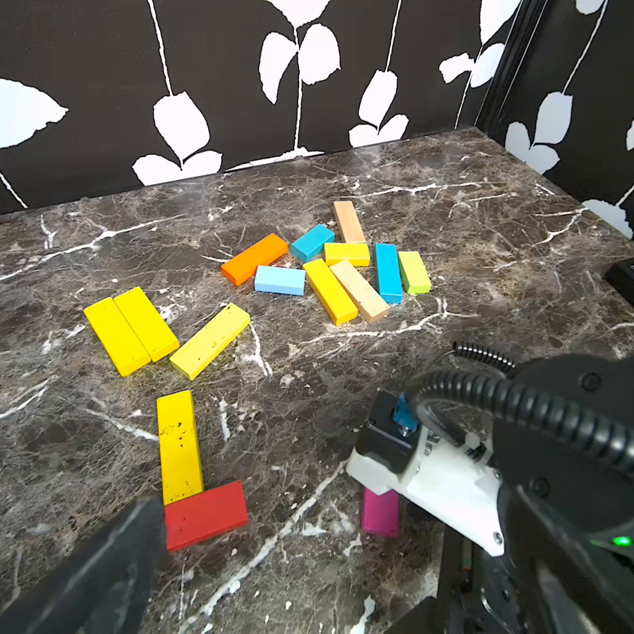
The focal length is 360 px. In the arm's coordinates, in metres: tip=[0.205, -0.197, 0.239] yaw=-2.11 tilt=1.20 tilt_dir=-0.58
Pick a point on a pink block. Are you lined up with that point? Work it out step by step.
Pink block: at (378, 505)
Spot straight below the gripper: (298, 595)
Gap right in the image ≈ 0.062 m
Gap up in the image ≈ 0.054 m
Image right, in the arm's axes = (cos(yaw), sin(yaw)) = (cos(-2.11), sin(-2.11)) = (-0.513, -0.858)
Image up, in the arm's axes = (-sin(yaw), cos(yaw)) = (0.858, -0.513)
Move = gap right × image right + gap up × image up = 0.062 × (-0.513, -0.858) + 0.054 × (0.858, -0.513) = (0.015, -0.081) m
Goal = tip + move = (0.205, -0.197) + (0.015, -0.081) = (0.220, -0.278) m
Length of the move = √(0.015² + (-0.081)²) = 0.082 m
Lined up (within 0.02 m)? 0.082 ≥ 0.02, so no
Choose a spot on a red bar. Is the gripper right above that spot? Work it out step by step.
Red bar: at (209, 513)
Spot straight below the gripper: (298, 595)
Gap right in the image ≈ -0.072 m
Gap up in the image ≈ 0.047 m
Image right, in the arm's axes = (cos(yaw), sin(yaw)) = (cos(-2.11), sin(-2.11)) = (-0.513, -0.858)
Image up, in the arm's axes = (-sin(yaw), cos(yaw)) = (0.858, -0.513)
Move = gap right × image right + gap up × image up = -0.072 × (-0.513, -0.858) + 0.047 × (0.858, -0.513) = (0.077, 0.038) m
Goal = tip + move = (0.205, -0.197) + (0.077, 0.038) = (0.282, -0.159) m
Length of the move = √(0.077² + 0.038²) = 0.086 m
Lined up (within 0.02 m)? 0.086 ≥ 0.02, so no
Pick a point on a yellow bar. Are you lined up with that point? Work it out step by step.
Yellow bar: at (227, 324)
Spot straight below the gripper: (298, 595)
Gap right in the image ≈ -0.091 m
Gap up in the image ≈ 0.222 m
Image right, in the arm's axes = (cos(yaw), sin(yaw)) = (cos(-2.11), sin(-2.11)) = (-0.513, -0.858)
Image up, in the arm's axes = (-sin(yaw), cos(yaw)) = (0.858, -0.513)
Move = gap right × image right + gap up × image up = -0.091 × (-0.513, -0.858) + 0.222 × (0.858, -0.513) = (0.237, -0.036) m
Goal = tip + move = (0.205, -0.197) + (0.237, -0.036) = (0.442, -0.233) m
Length of the move = √(0.237² + (-0.036)²) = 0.240 m
Lined up (within 0.02 m)? 0.240 ≥ 0.02, so no
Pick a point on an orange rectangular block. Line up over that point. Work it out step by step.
Orange rectangular block: at (269, 249)
Spot straight below the gripper: (298, 595)
Gap right in the image ≈ -0.058 m
Gap up in the image ≈ 0.342 m
Image right, in the arm's axes = (cos(yaw), sin(yaw)) = (cos(-2.11), sin(-2.11)) = (-0.513, -0.858)
Image up, in the arm's axes = (-sin(yaw), cos(yaw)) = (0.858, -0.513)
Move = gap right × image right + gap up × image up = -0.058 × (-0.513, -0.858) + 0.342 × (0.858, -0.513) = (0.323, -0.126) m
Goal = tip + move = (0.205, -0.197) + (0.323, -0.126) = (0.528, -0.323) m
Length of the move = √(0.323² + (-0.126)²) = 0.347 m
Lined up already (within 0.02 m)? 0.347 ≥ 0.02, so no
